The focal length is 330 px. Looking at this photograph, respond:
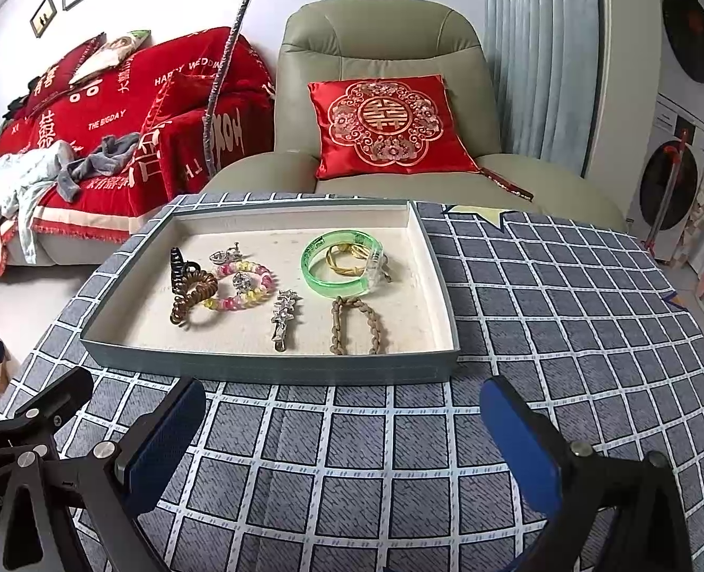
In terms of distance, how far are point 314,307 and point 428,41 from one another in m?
1.09

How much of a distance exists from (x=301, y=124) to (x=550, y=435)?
106.1 centimetres

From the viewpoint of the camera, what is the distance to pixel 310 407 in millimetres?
202

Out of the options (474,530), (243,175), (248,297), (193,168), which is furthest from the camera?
(193,168)

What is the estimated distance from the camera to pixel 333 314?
254 mm

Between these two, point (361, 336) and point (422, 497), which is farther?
point (361, 336)

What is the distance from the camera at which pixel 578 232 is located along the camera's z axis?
1.222ft

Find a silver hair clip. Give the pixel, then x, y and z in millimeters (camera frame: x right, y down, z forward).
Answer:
[284,318], at (-53, 25, 254)

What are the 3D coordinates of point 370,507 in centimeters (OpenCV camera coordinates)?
(1.1, 12.2, 15.0)

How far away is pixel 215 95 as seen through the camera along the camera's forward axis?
0.62m

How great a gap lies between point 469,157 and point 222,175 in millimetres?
624

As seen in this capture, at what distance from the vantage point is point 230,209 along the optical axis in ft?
1.16

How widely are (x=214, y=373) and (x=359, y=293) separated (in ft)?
0.44

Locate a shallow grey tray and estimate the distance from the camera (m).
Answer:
(266, 365), 0.197 m

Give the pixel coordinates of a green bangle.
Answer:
(342, 265)

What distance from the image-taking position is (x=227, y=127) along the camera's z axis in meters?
0.98

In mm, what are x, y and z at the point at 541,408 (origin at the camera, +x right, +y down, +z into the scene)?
(134, 86, 191)

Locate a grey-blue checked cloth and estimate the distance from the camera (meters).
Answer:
[562, 323], 0.251 meters

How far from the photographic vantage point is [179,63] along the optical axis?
3.532 ft

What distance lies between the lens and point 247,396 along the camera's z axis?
206mm

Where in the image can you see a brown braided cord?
(358,325)

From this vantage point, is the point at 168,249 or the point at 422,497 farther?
the point at 168,249

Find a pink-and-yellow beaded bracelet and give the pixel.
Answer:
(244, 288)
